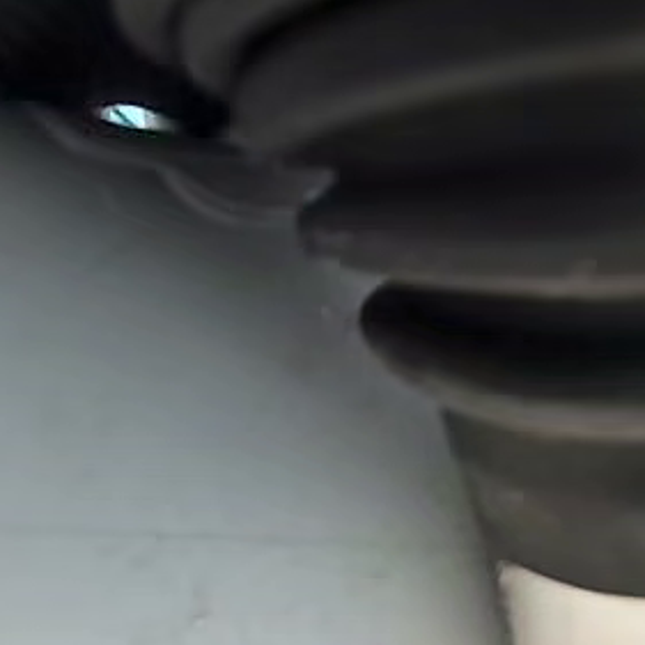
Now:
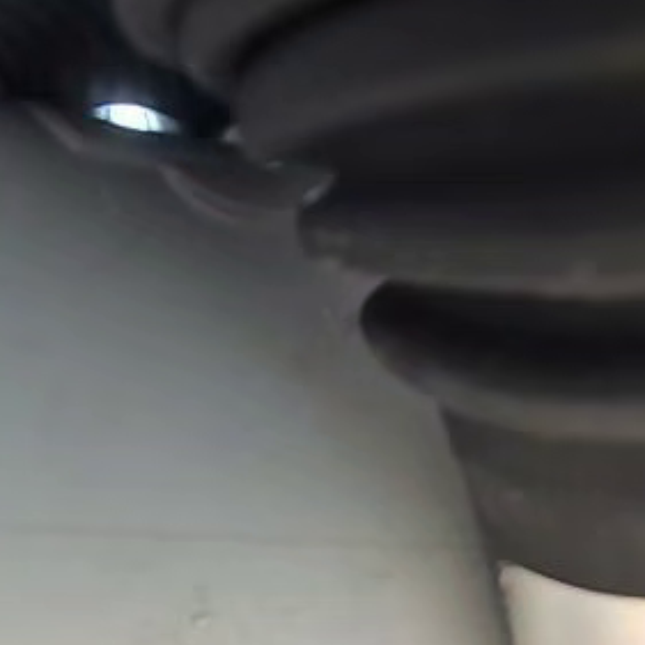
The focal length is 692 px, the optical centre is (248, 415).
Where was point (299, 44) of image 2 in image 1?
on the gripper
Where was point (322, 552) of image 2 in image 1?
moved
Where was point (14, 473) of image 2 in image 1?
moved
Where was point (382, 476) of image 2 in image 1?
moved
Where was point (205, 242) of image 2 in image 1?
moved
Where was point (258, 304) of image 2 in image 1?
moved
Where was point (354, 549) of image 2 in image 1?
moved
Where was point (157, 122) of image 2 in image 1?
moved
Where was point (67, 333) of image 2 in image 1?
moved
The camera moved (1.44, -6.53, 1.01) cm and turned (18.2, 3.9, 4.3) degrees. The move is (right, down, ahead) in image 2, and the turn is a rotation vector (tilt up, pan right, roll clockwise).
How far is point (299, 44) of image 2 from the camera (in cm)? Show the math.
In image 1: it moves with the camera, so can't triangulate
Depth ≈ 5.3 cm
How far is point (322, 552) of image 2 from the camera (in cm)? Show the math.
In image 1: it moved, so can't triangulate
Depth ≈ 7.5 cm
